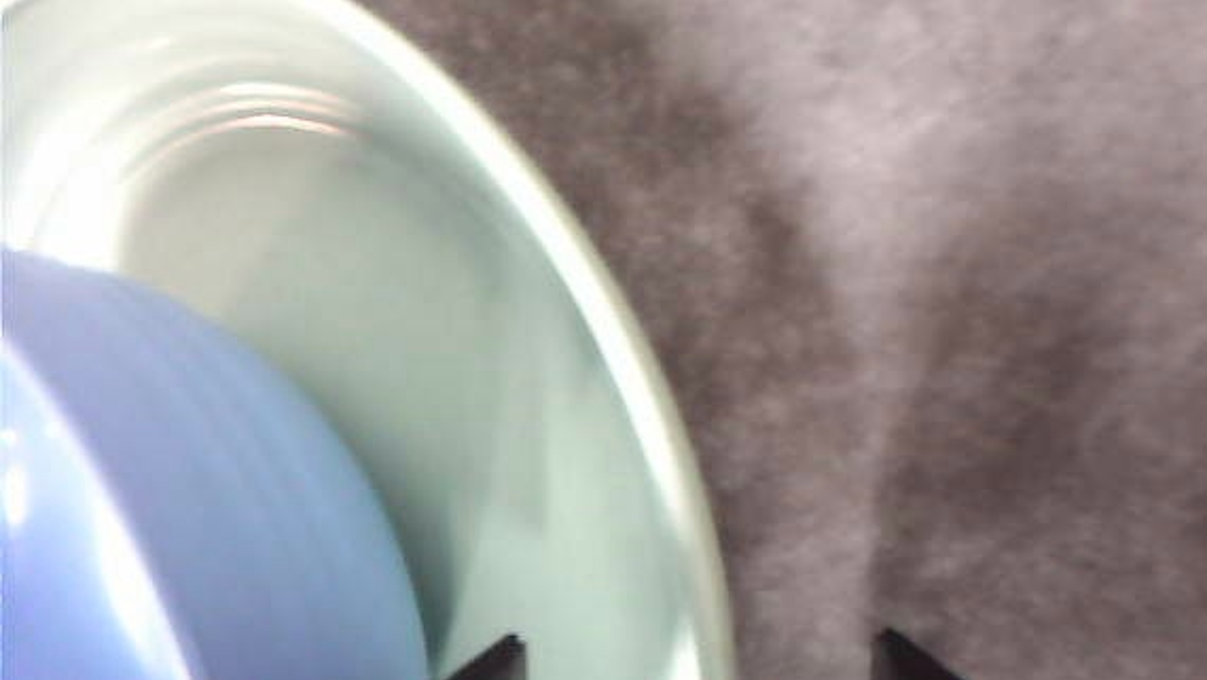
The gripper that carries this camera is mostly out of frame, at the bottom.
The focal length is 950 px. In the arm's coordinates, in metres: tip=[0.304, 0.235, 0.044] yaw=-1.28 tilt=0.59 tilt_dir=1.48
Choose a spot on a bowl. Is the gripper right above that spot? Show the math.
Bowl: at (214, 634)
Spot straight below the gripper: (702, 665)
Gap right in the image ≈ -0.030 m
Gap up in the image ≈ 0.013 m
Image right, in the arm's axes = (cos(yaw), sin(yaw)) = (cos(-1.28), sin(-1.28)) = (0.287, -0.958)
Image up, in the arm's axes = (-sin(yaw), cos(yaw)) = (0.958, 0.287)
Move = gap right × image right + gap up × image up = -0.030 × (0.287, -0.958) + 0.013 × (0.958, 0.287) = (0.004, 0.032) m
New position = tip + move = (0.304, 0.235) + (0.004, 0.032) = (0.308, 0.267) m
Distance to move = √(0.004² + 0.032²) = 0.032 m
Lined up (within 0.02 m)? 0.032 ≥ 0.02, so no
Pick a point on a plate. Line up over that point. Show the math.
Plate: at (227, 140)
Spot straight below the gripper: (702, 665)
Gap right in the image ≈ -0.089 m
Gap up in the image ≈ 0.070 m
Image right, in the arm's axes = (cos(yaw), sin(yaw)) = (cos(-1.28), sin(-1.28)) = (0.287, -0.958)
Image up, in the arm's axes = (-sin(yaw), cos(yaw)) = (0.958, 0.287)
Move = gap right × image right + gap up × image up = -0.089 × (0.287, -0.958) + 0.070 × (0.958, 0.287) = (0.042, 0.105) m
New position = tip + move = (0.304, 0.235) + (0.042, 0.105) = (0.346, 0.340) m
Distance to move = √(0.042² + 0.105²) = 0.113 m
Lined up already (within 0.02 m)? 0.113 ≥ 0.02, so no
